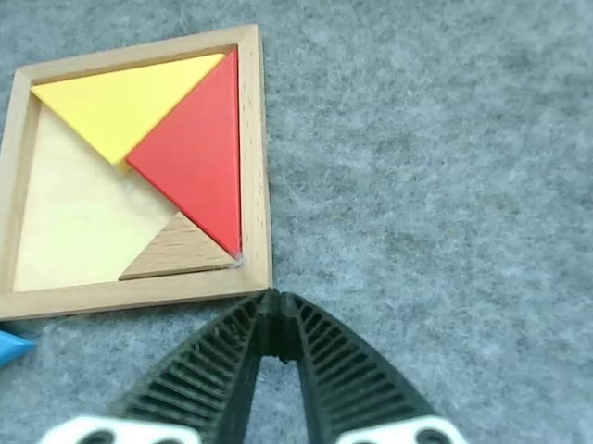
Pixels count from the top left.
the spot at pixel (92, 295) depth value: 6.1in
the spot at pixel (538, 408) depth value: 5.0in
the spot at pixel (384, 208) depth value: 6.0in
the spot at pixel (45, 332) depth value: 6.4in
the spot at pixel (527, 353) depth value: 5.1in
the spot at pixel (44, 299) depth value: 6.2in
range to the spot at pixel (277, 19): 7.5in
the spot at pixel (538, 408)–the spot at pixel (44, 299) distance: 6.9in
